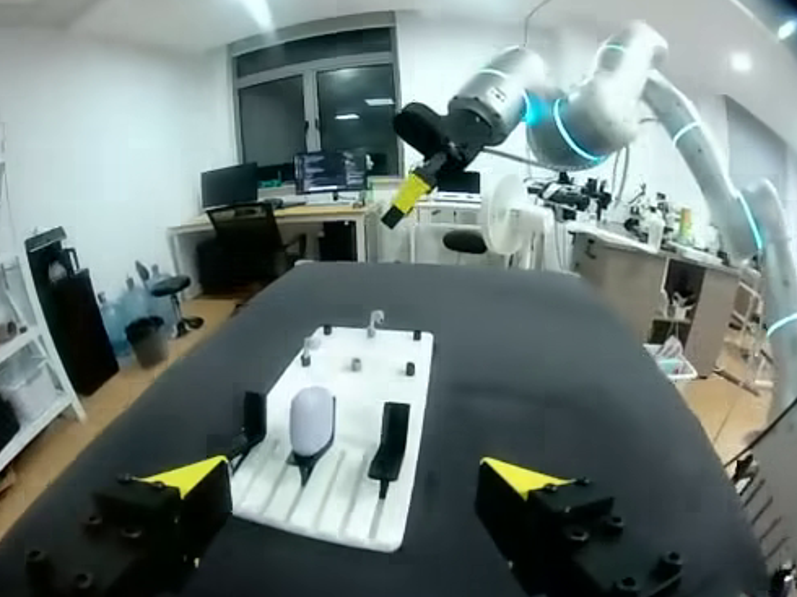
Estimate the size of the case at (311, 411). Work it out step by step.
True span ≈ 5.3 cm
Opposite edges: (311, 386), (311, 457)
Span in pixels = 457 - 386 = 71 px
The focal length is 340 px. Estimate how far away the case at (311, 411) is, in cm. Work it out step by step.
Depth = focal length · true span / span in pixels = 340 · 5.3 / 71 = 25.4 cm
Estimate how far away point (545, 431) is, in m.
0.269
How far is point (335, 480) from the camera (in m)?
0.240
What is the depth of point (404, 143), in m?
2.520
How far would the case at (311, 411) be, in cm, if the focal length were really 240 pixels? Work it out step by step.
Depth = focal length · true span / span in pixels = 240 · 5.3 / 71 = 17.9 cm
